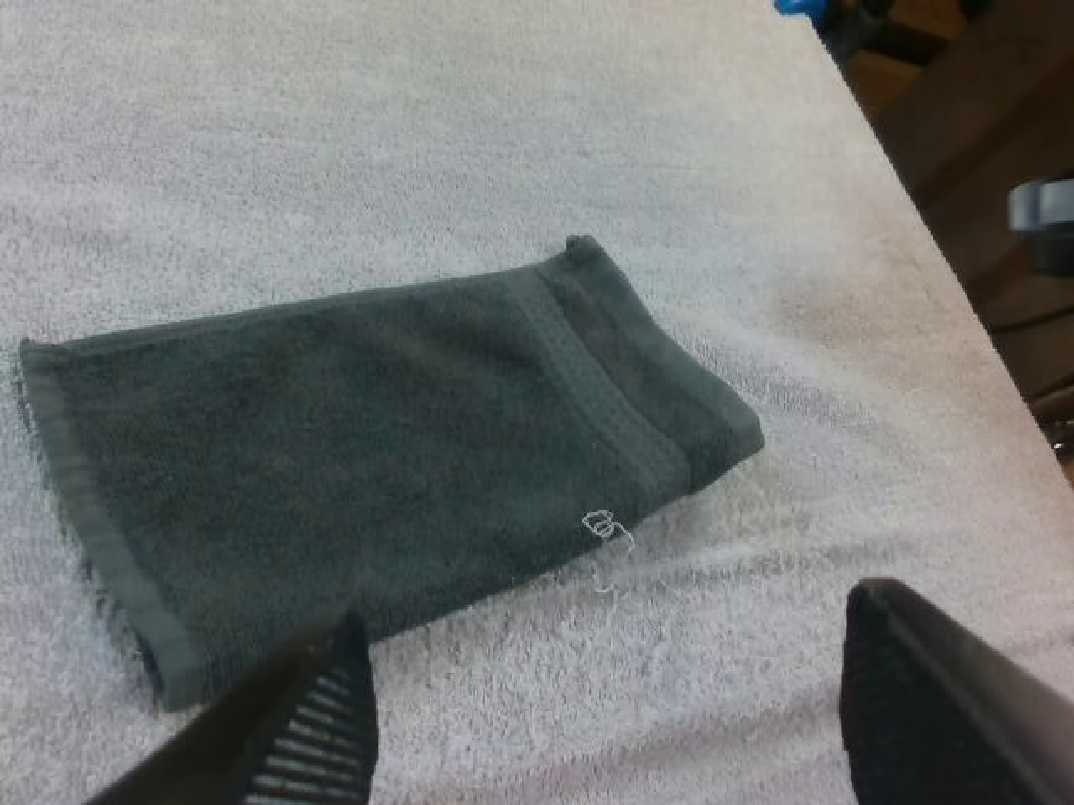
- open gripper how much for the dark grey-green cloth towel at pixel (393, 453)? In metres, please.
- 0.118m
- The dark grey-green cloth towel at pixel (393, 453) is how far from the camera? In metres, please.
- 0.338m
